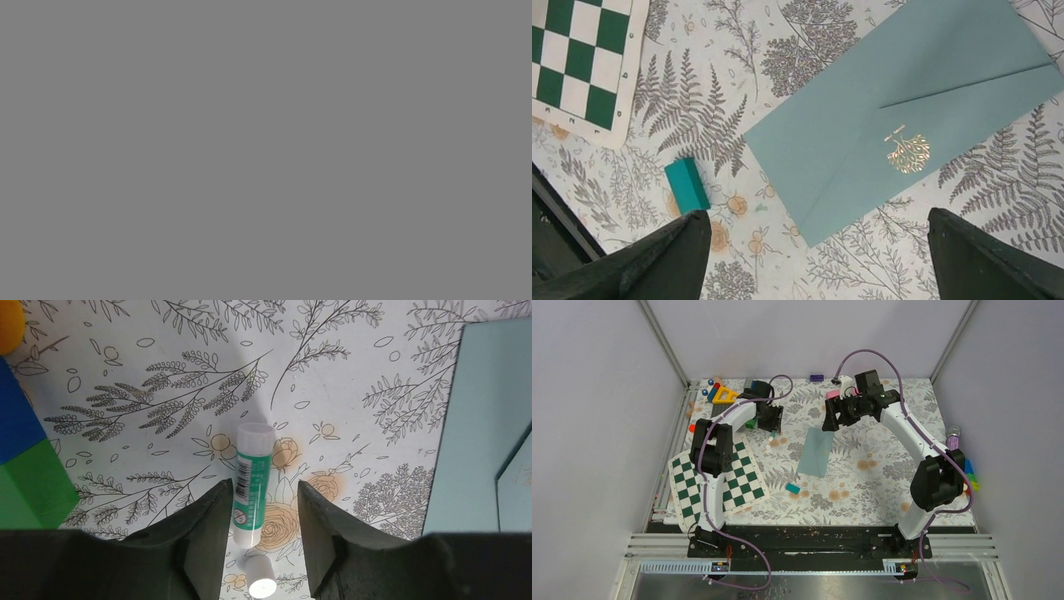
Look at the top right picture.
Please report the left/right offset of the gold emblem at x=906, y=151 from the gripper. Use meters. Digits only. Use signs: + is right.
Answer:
0.064
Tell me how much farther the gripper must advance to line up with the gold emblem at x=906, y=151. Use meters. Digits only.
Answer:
0.132
